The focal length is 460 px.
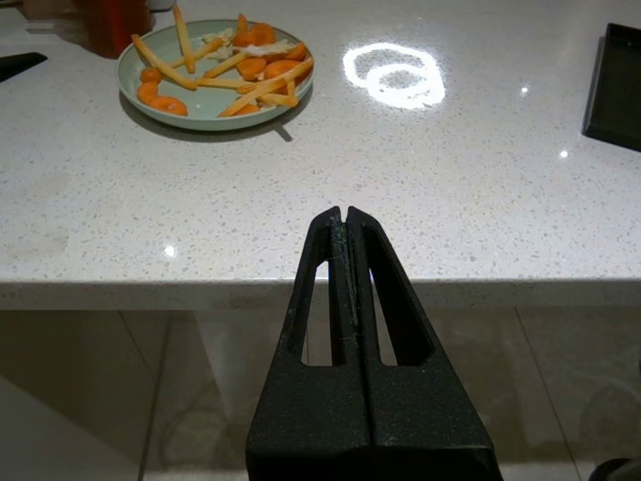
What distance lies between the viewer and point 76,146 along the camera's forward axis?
39.8 centimetres

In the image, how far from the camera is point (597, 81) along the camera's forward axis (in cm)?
49.5

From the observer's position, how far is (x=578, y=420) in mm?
1154

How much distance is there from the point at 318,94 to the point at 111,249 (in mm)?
262

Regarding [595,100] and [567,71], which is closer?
[595,100]

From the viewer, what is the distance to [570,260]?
0.35m

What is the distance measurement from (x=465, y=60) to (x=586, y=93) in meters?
0.13

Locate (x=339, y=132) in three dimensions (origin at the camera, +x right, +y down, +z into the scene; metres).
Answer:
(0.018, -0.100, 0.436)

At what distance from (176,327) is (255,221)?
3.276 feet

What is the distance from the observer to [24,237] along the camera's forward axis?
32.9 cm

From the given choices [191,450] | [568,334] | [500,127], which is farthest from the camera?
[568,334]

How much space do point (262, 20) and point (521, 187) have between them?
0.39m

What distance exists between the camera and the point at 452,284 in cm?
32.9

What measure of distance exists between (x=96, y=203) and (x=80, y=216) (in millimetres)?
17

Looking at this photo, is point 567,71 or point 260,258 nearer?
point 260,258

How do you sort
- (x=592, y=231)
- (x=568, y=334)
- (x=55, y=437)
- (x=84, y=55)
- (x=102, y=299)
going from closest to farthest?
1. (x=102, y=299)
2. (x=592, y=231)
3. (x=84, y=55)
4. (x=55, y=437)
5. (x=568, y=334)

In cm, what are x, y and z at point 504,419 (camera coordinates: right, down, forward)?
(45.4, 44.3, 114.5)

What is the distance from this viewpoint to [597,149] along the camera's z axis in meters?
0.44

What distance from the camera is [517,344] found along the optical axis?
1.29m

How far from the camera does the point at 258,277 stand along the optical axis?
315 millimetres

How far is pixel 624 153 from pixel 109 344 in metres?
0.77

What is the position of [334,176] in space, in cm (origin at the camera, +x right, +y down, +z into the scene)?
(1.2, -5.3, 39.2)

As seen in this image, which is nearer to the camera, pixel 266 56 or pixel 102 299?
pixel 102 299
